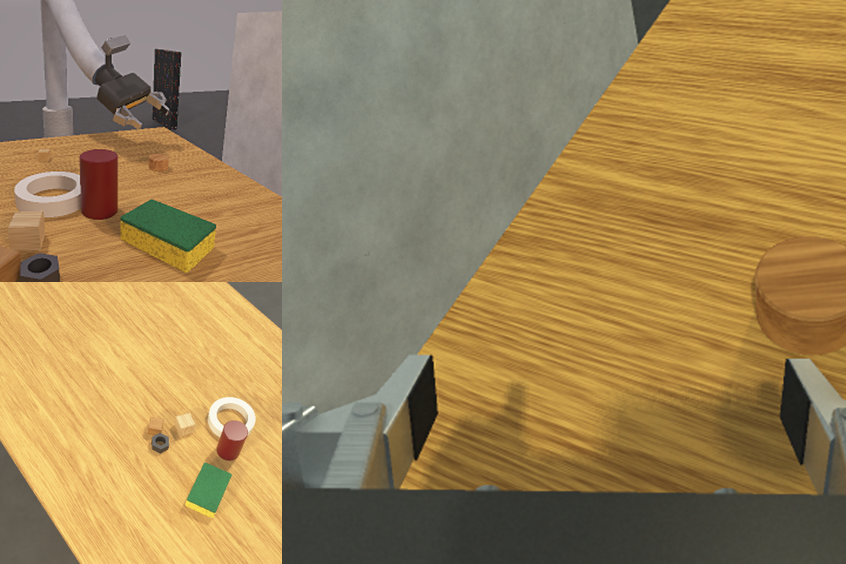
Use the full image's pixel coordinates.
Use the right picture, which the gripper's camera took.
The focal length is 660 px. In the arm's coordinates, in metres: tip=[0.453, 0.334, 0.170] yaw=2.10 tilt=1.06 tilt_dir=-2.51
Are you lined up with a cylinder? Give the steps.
Cylinder: pixel (810, 295)
Where the gripper would land if lowered vertically: (648, 499)
Gap right in the image ≈ 0.062 m
Gap up in the image ≈ 0.059 m
Image right, in the arm's axes = (cos(yaw), sin(yaw)) = (cos(2.10), sin(2.10)) = (-0.505, 0.863)
Image up, in the arm's axes = (-sin(yaw), cos(yaw)) = (-0.863, -0.505)
Move = gap right × image right + gap up × image up = 0.062 × (-0.505, 0.863) + 0.059 × (-0.863, -0.505) = (-0.082, 0.024) m
Goal = tip + move = (0.453, 0.334) + (-0.082, 0.024) = (0.371, 0.358) m
Distance to move = √((-0.082)² + 0.024²) = 0.085 m
Lined up (within 0.02 m)? 0.085 ≥ 0.02, so no
